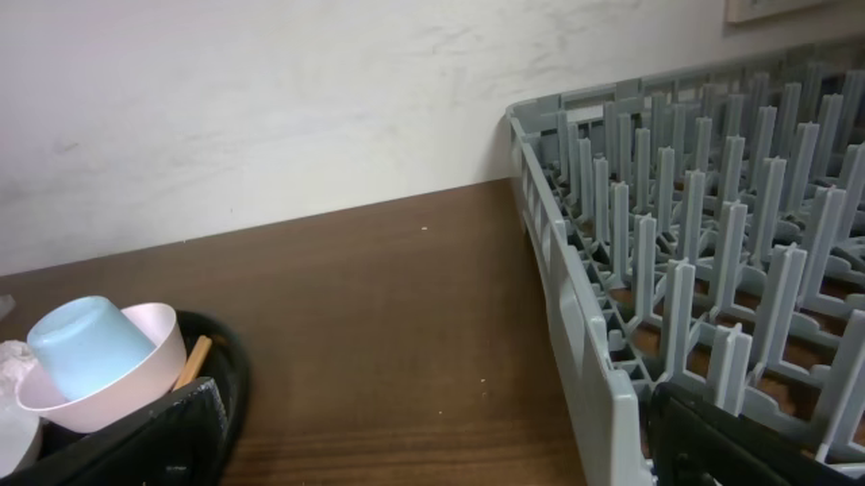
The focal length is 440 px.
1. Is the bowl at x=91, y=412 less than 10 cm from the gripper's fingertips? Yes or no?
no
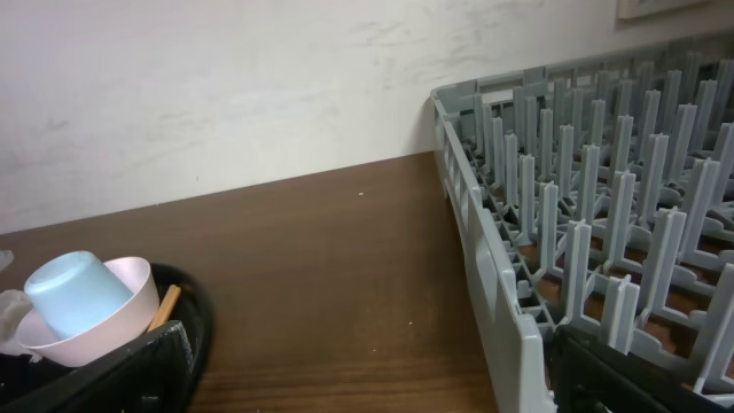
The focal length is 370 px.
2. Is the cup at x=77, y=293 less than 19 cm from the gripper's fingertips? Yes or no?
no
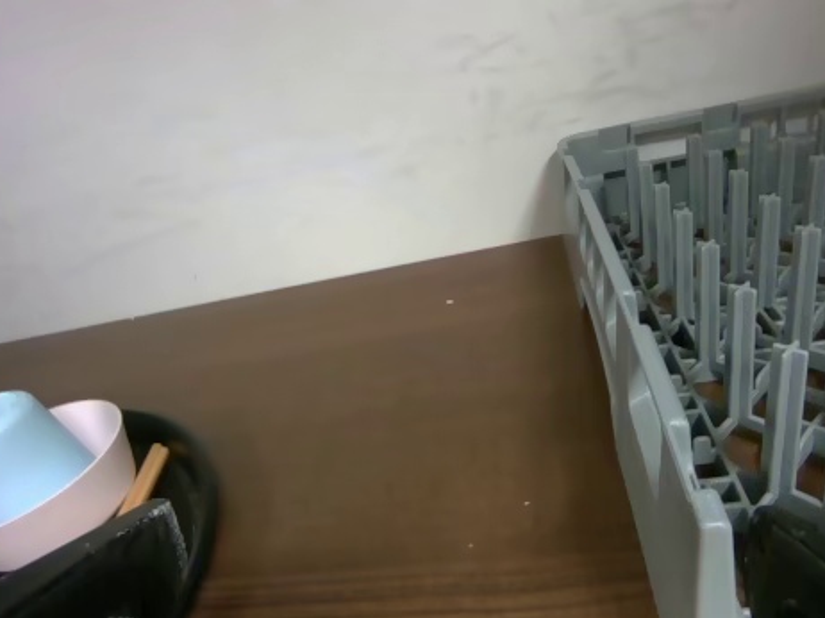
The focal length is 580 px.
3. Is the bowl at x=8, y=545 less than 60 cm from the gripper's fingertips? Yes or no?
yes
